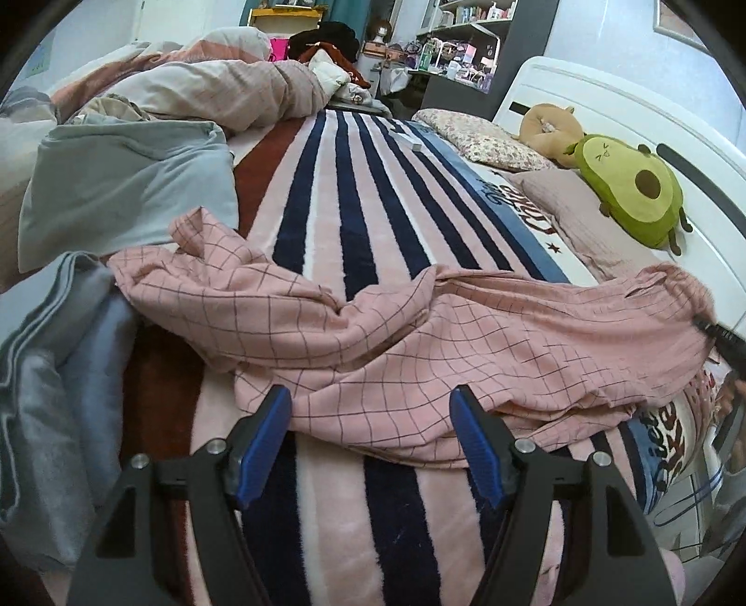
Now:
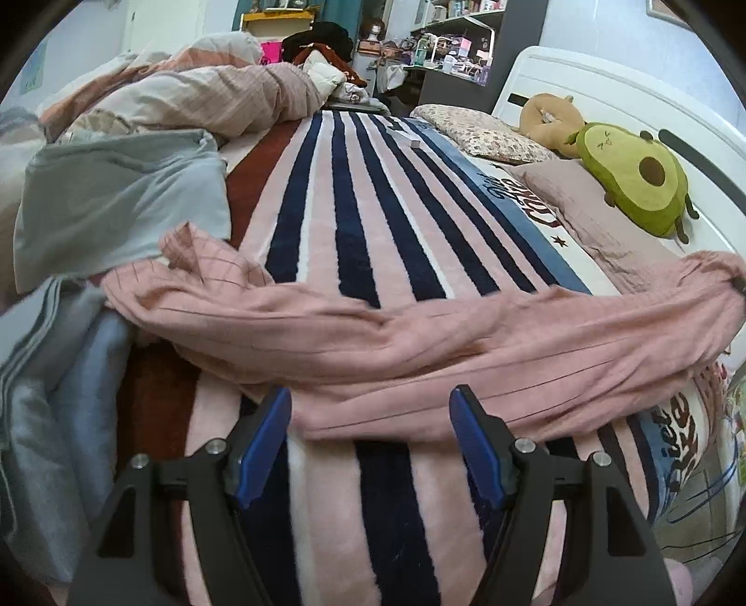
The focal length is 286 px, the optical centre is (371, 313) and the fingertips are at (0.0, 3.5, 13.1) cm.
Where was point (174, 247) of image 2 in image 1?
[184, 232]
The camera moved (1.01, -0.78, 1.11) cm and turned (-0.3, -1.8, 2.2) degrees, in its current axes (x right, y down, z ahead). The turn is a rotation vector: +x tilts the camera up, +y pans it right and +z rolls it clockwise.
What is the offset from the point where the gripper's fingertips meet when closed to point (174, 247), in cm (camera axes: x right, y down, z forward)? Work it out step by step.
In image 1: (184, 232)
Lens distortion: too large to triangulate
Depth by eye ≈ 18.6 cm
Right of the camera ≈ -15.9 cm
Down from the camera ≈ -5.3 cm
From the fingertips = (right, down, depth) − fingertips = (-15.9, -5.3, 18.6) − (0.0, 3.5, 13.1) = (-15.9, -8.8, 5.5) cm
Between the fingers? no
